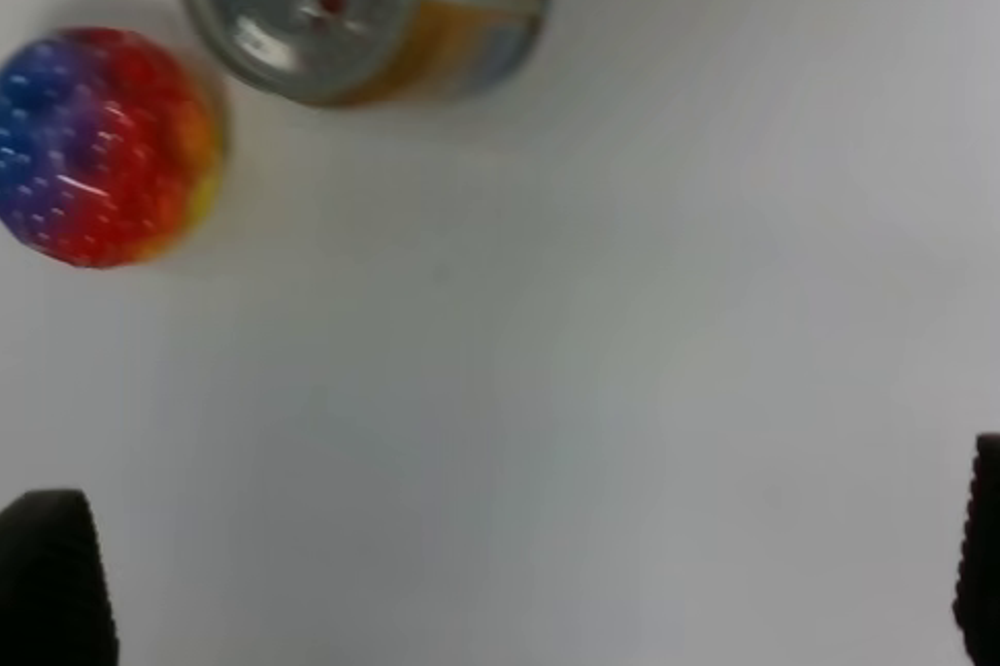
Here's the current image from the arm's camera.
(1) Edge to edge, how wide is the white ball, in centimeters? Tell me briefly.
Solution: The camera can't see the white ball from here.
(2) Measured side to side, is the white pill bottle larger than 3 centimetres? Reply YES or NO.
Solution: This photo doesn't show any white pill bottle.
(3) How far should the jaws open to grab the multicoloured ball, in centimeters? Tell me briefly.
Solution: About 6.5 centimetres.
